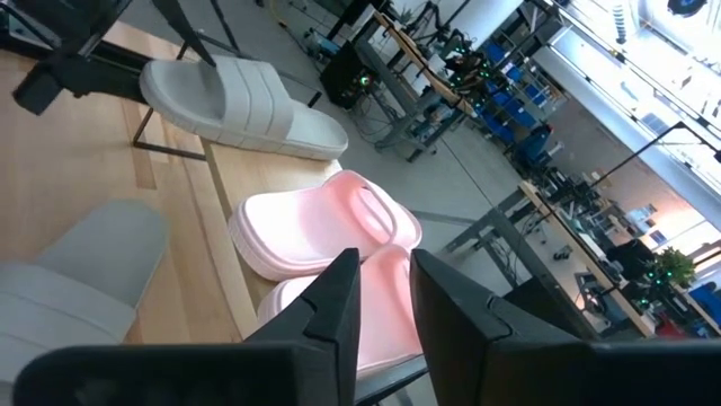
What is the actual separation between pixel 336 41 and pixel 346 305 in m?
4.28

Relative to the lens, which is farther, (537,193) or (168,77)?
(537,193)

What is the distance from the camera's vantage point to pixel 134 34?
633 millimetres

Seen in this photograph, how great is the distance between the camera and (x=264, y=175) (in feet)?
1.24

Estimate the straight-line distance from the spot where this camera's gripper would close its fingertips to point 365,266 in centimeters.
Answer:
23.7

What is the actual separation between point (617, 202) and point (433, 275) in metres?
5.36

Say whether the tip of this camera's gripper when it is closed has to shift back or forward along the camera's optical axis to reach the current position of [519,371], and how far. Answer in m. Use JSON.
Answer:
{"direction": "back", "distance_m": 0.057}

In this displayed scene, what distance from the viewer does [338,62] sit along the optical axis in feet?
11.70

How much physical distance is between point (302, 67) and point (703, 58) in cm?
436.0

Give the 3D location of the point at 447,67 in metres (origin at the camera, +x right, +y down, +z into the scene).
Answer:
(0.825, -1.234, 3.415)

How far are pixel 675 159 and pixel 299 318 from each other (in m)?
5.48

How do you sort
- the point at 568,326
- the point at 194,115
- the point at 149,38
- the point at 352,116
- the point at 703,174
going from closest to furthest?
the point at 194,115 < the point at 149,38 < the point at 568,326 < the point at 352,116 < the point at 703,174

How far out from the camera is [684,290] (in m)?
2.32

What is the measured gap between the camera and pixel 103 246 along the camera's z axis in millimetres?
348

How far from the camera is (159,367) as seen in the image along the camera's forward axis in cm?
3.5

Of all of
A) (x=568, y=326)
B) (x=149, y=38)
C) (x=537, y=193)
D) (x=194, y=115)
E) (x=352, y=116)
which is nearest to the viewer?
(x=194, y=115)

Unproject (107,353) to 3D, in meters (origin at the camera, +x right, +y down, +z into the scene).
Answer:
(-0.024, 0.014, 0.034)

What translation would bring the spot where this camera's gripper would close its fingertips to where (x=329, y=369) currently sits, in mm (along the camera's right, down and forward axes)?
(-14, 3, -63)

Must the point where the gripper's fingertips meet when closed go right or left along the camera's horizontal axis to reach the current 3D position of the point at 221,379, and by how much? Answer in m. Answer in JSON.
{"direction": "left", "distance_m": 0.024}

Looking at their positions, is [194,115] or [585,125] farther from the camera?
[585,125]

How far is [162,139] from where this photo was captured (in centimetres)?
52.8

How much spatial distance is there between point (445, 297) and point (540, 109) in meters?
5.68

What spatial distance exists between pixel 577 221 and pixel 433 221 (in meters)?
1.10

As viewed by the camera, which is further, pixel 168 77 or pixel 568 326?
pixel 568 326

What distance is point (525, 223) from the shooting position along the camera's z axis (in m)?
2.97

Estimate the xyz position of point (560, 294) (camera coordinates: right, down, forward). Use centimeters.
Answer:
(126.4, 59.5, 229.6)

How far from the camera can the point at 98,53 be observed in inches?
20.74
